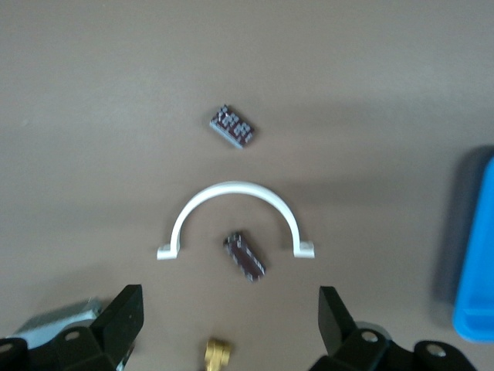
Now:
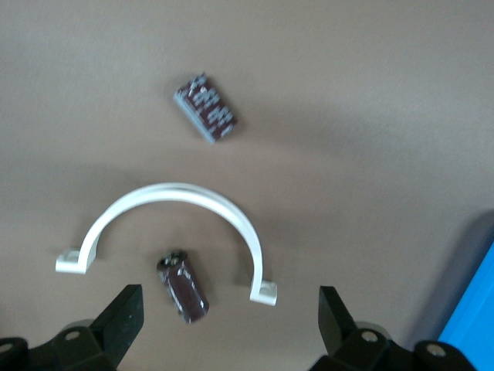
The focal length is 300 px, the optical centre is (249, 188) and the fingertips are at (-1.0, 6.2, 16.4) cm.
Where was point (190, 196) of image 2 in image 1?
[234, 188]
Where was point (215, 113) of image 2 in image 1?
[238, 128]
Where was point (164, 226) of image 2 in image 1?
[221, 214]
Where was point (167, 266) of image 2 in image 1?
[229, 242]
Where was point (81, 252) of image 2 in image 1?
[171, 244]
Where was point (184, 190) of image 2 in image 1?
[229, 185]
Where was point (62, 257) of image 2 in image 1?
[160, 249]
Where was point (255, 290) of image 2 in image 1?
[296, 249]
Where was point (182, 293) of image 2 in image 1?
[244, 260]
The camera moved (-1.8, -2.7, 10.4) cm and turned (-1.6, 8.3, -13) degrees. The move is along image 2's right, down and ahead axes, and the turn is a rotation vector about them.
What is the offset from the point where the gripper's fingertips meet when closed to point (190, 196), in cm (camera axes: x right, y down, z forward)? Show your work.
In image 1: (234, 188)
Lens distortion: small
Corrected for the turn = (234, 188) rotated by (1.6, -8.3, 13) degrees = (192, 171)
Shift in y = 171 − 196 = -25 px
Pixels from centre = 171 − 188 = -17 px
Depth = (focal length × move down − pixels from centre × move ahead) ÷ shift = (300 × (-2.7) − (-17) × 10.4) ÷ (-25) = (-810 − (-176.8)) ÷ (-25) = -633.2 ÷ (-25) = 25.3 cm
Right of the camera = (x − centre x) × depth ÷ focal length = (190 − 249) × 25.3 ÷ 300 = -5.0 cm
Down from the camera = (y − centre y) × depth ÷ focal length = (196 − 188) × 25.3 ÷ 300 = 0.7 cm
Offset = (right, down, depth) − fingertips = (-5.0, 0.7, 25.3) − (-1.0, 6.2, 16.4) = (-4.0, -5.5, 8.9) cm
Between the fingers? no
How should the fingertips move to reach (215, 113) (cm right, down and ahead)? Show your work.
In image 1: (238, 128)
Lens distortion: small
Corrected for the turn = (238, 128) rotated by (1.6, -8.3, 13) degrees = (209, 113)
Shift in x = 209 − 215 = -6 px, too small to triangulate
Estimated depth ≈ 22.5 cm
Right of the camera = (x − centre x) × depth ÷ focal length = (215 − 249) × 22.5 ÷ 300 = -2.5 cm
Down from the camera = (y − centre y) × depth ÷ focal length = (113 − 188) × 22.5 ÷ 300 = -5.6 cm
Offset = (right, down, depth) − fingertips = (-2.5, -5.6, 22.5) − (-1.0, 6.2, 16.4) = (-1.5, -11.8, 6.1) cm
Between the fingers? no
